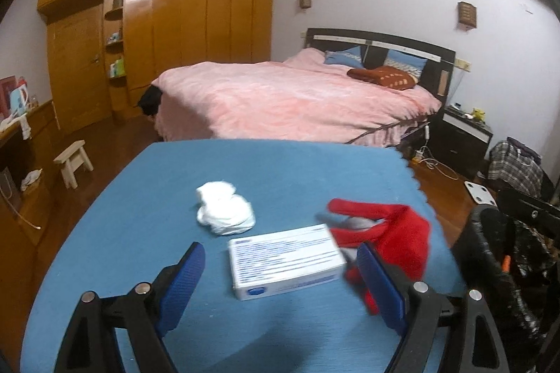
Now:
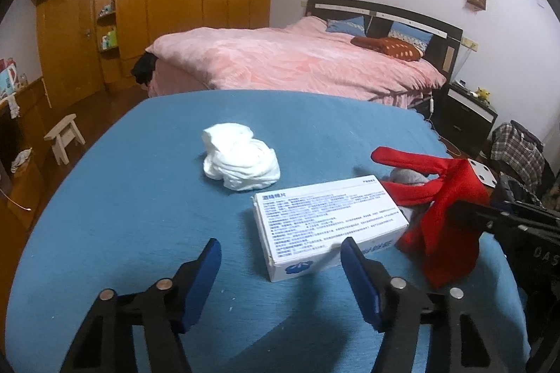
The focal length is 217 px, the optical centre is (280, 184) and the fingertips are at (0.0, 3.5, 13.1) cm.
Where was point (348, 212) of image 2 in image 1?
[295, 254]
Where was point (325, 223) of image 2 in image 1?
[276, 262]
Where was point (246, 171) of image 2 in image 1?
[226, 221]
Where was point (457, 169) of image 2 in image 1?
[400, 214]
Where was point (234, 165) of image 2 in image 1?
[217, 217]
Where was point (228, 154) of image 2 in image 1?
[213, 209]
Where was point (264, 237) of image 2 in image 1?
[233, 269]
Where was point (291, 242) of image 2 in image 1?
[250, 273]
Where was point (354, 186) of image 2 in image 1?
[305, 234]
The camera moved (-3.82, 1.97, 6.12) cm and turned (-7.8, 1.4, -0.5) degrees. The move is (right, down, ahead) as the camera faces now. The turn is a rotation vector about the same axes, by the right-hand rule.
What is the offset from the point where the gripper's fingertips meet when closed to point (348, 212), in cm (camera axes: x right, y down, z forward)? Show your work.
In image 1: (295, 254)
Lens distortion: small
Corrected for the turn = (295, 254) rotated by (7.8, -1.4, 0.5) degrees = (289, 223)
Parallax in x = 289 - 348 = -59 px
Pixels from centre = 289 - 280 = 9 px
Depth = (focal length * move right - pixels from centre * move ahead) / parallax = (217 * (-3.82) - 9 * 6.12) / (-59) = (-828.94 - 55.08) / (-59) = -884.02 / (-59) = 15.0 cm
Right of the camera ≈ 4.9 cm
Down from the camera ≈ 2.1 cm
Offset = (right, down, depth) - fingertips = (4.9, 2.1, 15.0) - (0.0, 3.5, 13.1) = (4.9, -1.4, 1.9) cm
Would closing now pinch that exact spot? no
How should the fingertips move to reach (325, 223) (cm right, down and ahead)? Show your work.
In image 1: (276, 262)
Lens distortion: small
Corrected for the turn = (276, 262) rotated by (7.8, -1.4, 0.5) degrees = (270, 230)
Parallax in x = 270 - 325 = -55 px
Pixels from centre = 270 - 280 = -10 px
Depth = (focal length * move right - pixels from centre * move ahead) / parallax = (217 * (-3.82) - (-10) * 6.12) / (-55) = (-828.94 - (-61.2)) / (-55) = -767.74 / (-55) = 14.0 cm
Right of the camera = (x - centre x) * depth / focal length = (325 - 280) * 14.0 / 217 = 2.9 cm
Down from the camera = (y - centre y) * depth / focal length = (223 - 184) * 14.0 / 217 = 2.5 cm
Offset = (right, down, depth) - fingertips = (2.9, 2.5, 14.0) - (0.0, 3.5, 13.1) = (2.9, -1.0, 0.9) cm
Would closing now pinch that exact spot? maybe
